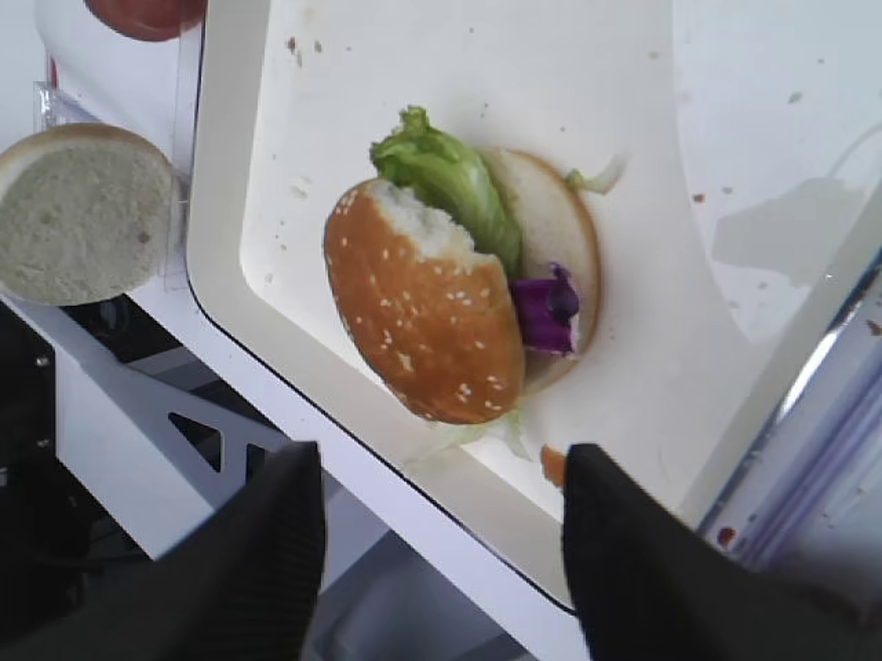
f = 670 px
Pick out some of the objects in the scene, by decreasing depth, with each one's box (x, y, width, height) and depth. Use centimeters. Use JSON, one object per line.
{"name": "clear plastic container", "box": [36, 0, 167, 291], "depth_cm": 37.1}
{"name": "bottom bread bun", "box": [0, 124, 181, 182], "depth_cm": 31.4}
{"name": "bottom bread bun", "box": [481, 147, 120, 247], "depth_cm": 21.1}
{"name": "green lettuce leaf", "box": [371, 106, 150, 174], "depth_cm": 21.0}
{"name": "clear plastic container", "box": [704, 255, 178, 316], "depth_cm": 19.6}
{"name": "white plastic tray", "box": [187, 0, 695, 603], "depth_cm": 19.2}
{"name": "purple cabbage piece", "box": [510, 264, 69, 90], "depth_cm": 18.9}
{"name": "sesame seed burger bun", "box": [324, 150, 275, 274], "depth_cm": 18.8}

